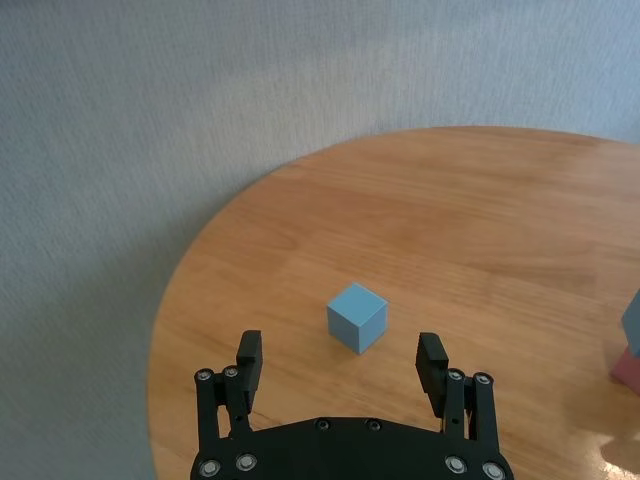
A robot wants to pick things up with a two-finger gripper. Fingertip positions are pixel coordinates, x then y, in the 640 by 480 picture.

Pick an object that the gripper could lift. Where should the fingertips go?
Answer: [[324, 315], [378, 351]]

